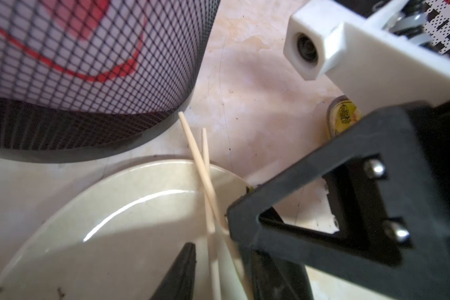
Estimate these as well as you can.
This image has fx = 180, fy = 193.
- In this image, how far are the gripper's fingertips from the cream plate at (95, 259) in cm? Roughly is fine.
= 7
